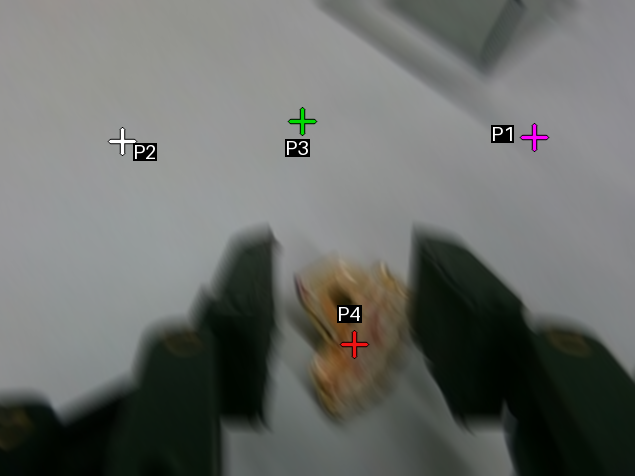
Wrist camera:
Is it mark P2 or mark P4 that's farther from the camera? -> Looks like mark P2.
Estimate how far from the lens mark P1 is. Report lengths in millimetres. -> Its depth is about 146 mm.
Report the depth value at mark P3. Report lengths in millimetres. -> Close to 143 mm.
